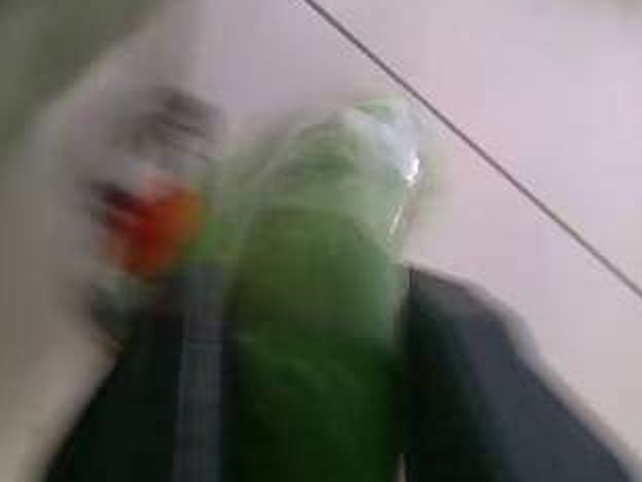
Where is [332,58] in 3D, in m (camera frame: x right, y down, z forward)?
(0.003, -0.046, 0.207)

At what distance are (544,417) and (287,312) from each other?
0.088 feet

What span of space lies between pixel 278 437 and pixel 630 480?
3.0 centimetres

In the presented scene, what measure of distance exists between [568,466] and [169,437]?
3.2 centimetres

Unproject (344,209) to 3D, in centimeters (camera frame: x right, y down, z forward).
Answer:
(0.3, -0.4, 9.6)

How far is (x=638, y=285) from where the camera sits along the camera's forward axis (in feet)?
0.80

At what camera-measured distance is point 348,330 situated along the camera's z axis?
0.276 feet

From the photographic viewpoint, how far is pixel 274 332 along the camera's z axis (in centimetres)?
8.3

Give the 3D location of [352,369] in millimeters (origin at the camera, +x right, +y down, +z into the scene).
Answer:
(3, 13, 82)

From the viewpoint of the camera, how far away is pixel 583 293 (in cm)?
22.9

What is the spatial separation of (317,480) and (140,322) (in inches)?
0.90

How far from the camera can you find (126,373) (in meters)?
0.07

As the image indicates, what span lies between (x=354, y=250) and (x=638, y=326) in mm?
170

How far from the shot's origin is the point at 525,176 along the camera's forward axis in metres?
0.23

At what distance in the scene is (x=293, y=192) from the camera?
3.91 inches

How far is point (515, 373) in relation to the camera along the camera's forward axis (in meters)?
0.08

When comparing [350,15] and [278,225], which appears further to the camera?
[350,15]

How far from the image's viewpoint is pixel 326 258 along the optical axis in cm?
8.9
